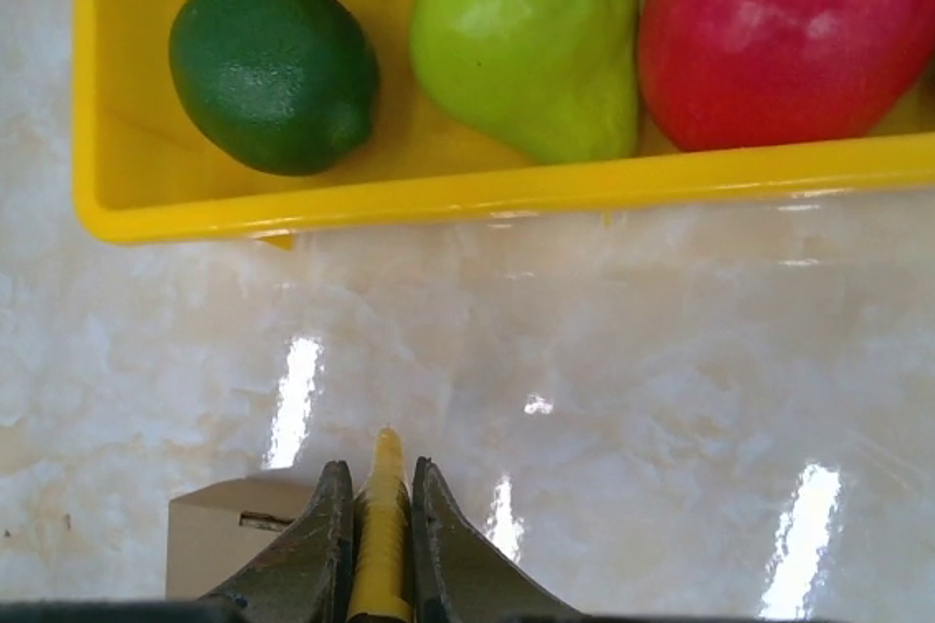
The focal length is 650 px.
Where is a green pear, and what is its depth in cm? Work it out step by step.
Location: (532, 61)
Endpoints: (415, 75), (635, 75)
Apparent size = 635 - 415 = 220 px
Actual size ≈ 6.9 cm
Depth = focal length · actual size / apparent size = 650 · 6.9 / 220 = 20.4 cm
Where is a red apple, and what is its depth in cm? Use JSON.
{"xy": [780, 61], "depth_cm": 16.3}
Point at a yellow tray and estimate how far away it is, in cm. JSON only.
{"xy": [377, 204], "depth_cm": 19.7}
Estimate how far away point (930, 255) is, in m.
0.207
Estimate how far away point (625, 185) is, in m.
0.175
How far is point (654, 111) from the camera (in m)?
0.199
